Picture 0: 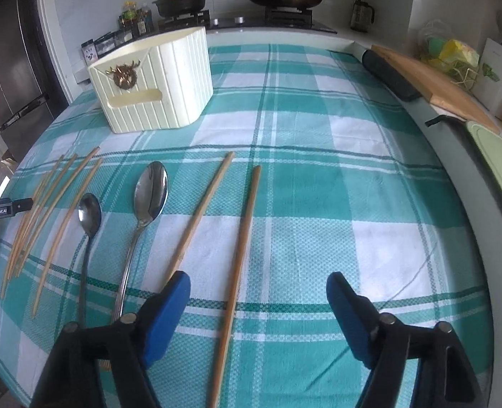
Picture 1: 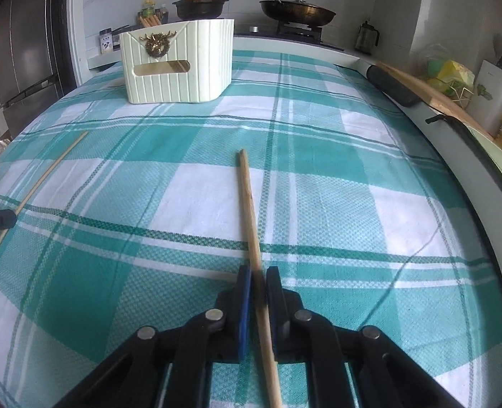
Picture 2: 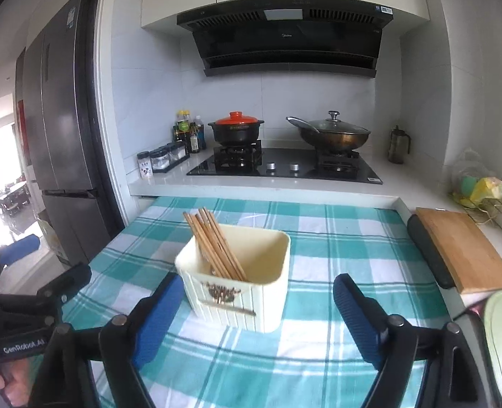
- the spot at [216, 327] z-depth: 13 inches
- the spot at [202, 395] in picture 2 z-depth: 9 inches
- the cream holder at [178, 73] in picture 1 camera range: 10 inches
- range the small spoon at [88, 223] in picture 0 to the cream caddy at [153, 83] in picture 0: 7 inches
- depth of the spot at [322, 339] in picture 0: 5 inches
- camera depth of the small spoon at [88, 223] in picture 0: 7 inches
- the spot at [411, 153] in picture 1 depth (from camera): 10 inches
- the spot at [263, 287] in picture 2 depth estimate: 10 inches
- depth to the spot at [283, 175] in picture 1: 7 inches
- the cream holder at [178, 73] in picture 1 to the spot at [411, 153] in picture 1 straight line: 14 inches
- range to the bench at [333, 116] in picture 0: 11 inches
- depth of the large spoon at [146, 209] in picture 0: 8 inches
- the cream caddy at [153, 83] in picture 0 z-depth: 9 inches
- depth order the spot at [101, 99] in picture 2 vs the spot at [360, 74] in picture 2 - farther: the spot at [360, 74] in picture 2
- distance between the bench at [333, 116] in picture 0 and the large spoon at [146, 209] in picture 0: 11 inches
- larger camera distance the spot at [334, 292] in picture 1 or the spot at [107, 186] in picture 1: the spot at [107, 186] in picture 1
